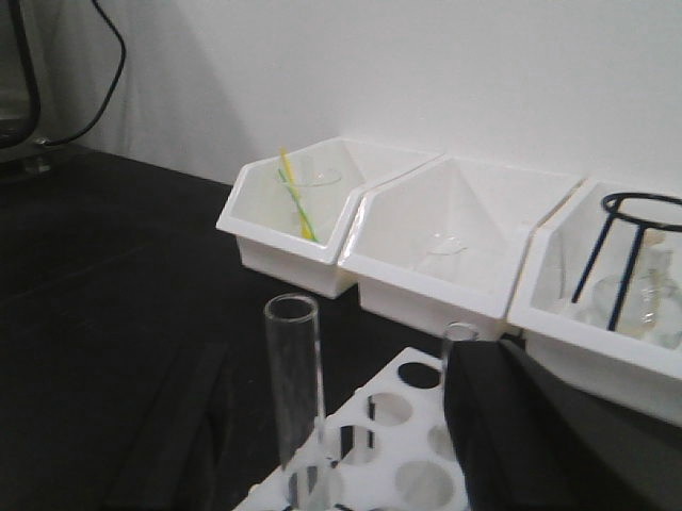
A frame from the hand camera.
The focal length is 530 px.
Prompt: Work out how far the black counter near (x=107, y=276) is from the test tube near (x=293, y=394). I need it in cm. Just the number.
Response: 52.2

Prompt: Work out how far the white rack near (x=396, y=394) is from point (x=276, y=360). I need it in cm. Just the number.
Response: 10.4

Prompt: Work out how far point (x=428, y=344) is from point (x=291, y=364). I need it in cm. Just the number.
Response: 33.2

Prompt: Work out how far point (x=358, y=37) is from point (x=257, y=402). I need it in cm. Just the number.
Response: 47.1

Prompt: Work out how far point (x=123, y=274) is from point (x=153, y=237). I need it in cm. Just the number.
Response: 10.3

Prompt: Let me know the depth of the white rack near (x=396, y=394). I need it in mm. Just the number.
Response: 248

